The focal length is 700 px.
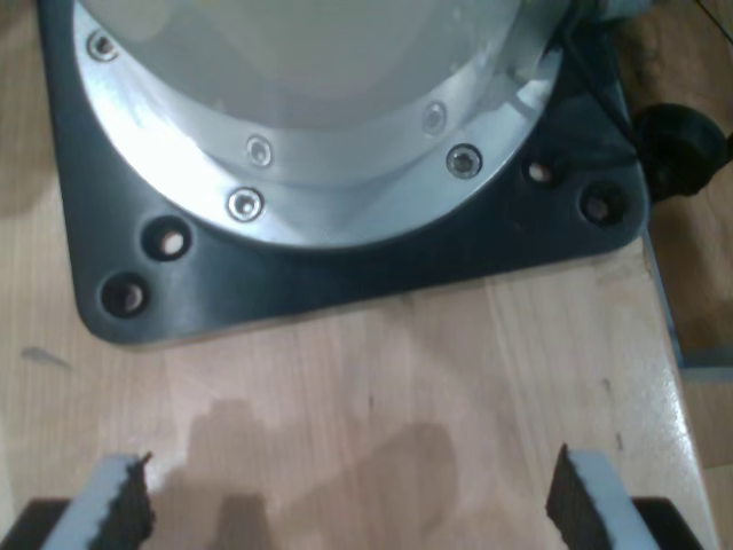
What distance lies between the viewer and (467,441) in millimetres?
173

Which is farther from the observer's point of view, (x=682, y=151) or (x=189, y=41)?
(x=682, y=151)

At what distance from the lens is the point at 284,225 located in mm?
166

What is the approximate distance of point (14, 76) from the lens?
18.8cm

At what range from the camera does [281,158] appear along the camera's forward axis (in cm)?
15.2

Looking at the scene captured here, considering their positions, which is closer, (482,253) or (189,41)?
(189,41)

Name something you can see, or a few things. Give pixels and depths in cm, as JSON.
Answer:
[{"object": "black base plate", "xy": [343, 275], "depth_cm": 17.5}]

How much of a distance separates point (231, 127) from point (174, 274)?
47 millimetres

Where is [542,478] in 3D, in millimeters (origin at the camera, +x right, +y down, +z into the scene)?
(43, 48, 172)

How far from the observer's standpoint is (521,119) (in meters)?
0.167

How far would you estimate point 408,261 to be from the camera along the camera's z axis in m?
0.175

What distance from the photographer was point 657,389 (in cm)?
17.4

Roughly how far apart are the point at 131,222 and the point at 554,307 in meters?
0.109

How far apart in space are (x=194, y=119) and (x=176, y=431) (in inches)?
3.02

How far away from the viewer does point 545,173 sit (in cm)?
17.9

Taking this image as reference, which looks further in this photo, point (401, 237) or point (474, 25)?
point (401, 237)

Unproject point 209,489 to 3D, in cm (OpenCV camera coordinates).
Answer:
(-3.9, 5.2, 17.3)

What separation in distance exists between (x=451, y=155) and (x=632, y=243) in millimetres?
53
